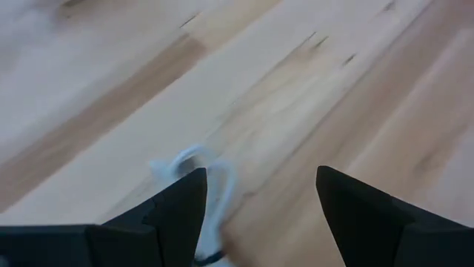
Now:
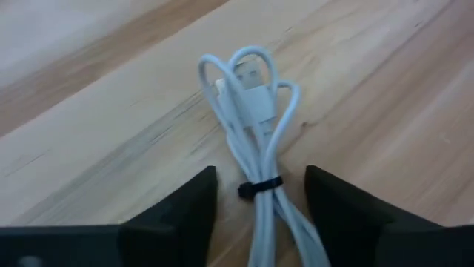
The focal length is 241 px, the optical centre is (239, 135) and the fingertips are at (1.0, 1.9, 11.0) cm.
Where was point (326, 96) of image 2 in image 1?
[264, 166]
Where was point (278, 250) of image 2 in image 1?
out of view
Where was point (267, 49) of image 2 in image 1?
[212, 126]
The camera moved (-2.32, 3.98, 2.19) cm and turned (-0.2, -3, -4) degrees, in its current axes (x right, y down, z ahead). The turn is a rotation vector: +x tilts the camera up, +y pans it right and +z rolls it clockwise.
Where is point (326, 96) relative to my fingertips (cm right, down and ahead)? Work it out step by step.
Same point in image 1: (264, 166)
Lens distortion: small
Corrected for the turn = (264, 166) rotated by (0.2, 3, 4) degrees = (275, 167)
Shift in y = 167 - 96 = 71 px
Pixels from centre = 167 - 135 = 32 px
Depth = (focal length * move down - pixels from centre * move ahead) / shift = (241 * 3.98 - 32 * 2.19) / 71 = (959.18 - 70.08) / 71 = 889.1 / 71 = 12.5 cm
Right of the camera = (x - centre x) * depth / focal length = (326 - 239) * 12.5 / 241 = 4.5 cm
Down from the camera = (y - centre y) * depth / focal length = (96 - 135) * 12.5 / 241 = -2.0 cm
Offset = (right, down, depth) - fingertips = (4.5, -2.0, 12.5) - (1.0, 1.9, 11.0) = (3.5, -3.9, 1.5) cm
Would the fingertips close on that exact spot? no
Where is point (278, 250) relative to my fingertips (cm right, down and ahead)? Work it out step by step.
Same point in image 1: out of view, so can't triangulate
Depth by eye ≈ 9.2 cm
Right of the camera = (x - centre x) * depth / focal length = (278 - 239) * 9.2 / 241 = 1.5 cm
Down from the camera = (y - centre y) * depth / focal length = (250 - 135) * 9.2 / 241 = 4.4 cm
Offset = (right, down, depth) - fingertips = (1.5, 4.4, 9.2) - (1.0, 1.9, 11.0) = (0.5, 2.5, -1.8) cm
Would the fingertips close on that exact spot? maybe
